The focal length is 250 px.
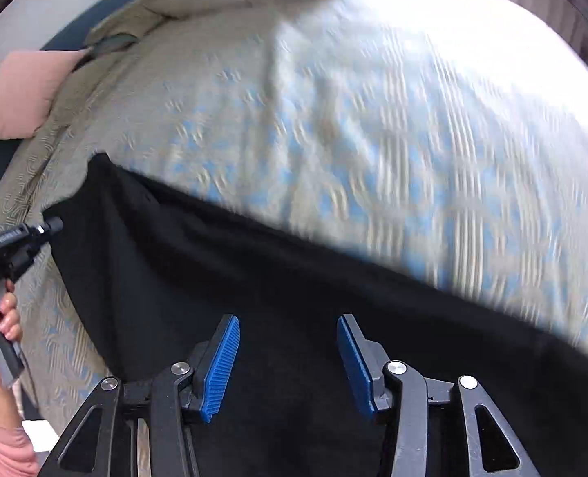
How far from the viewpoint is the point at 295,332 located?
17.6cm

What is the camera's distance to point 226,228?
0.21 metres

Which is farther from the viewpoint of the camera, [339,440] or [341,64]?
[341,64]

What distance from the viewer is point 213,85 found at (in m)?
0.30

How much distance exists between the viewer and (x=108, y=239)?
0.741 ft

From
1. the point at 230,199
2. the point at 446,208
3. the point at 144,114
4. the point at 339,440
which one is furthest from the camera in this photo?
the point at 144,114

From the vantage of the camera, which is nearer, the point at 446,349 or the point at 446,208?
the point at 446,349

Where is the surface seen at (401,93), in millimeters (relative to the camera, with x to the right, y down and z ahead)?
(122, -166, 231)

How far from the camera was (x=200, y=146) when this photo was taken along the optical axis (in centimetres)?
26.1

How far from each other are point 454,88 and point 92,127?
650 millimetres

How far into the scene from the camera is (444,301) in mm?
152

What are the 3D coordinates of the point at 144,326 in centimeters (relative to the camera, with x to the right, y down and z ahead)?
(-13.1, 7.6, 18.1)

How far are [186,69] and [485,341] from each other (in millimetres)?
556

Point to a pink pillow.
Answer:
(13, 94)

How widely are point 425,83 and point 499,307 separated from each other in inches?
10.20

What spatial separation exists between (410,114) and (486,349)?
0.23 m

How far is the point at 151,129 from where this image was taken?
11.78 inches

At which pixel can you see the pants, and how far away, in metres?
(246, 261), 0.194 metres

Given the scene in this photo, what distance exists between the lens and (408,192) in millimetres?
188
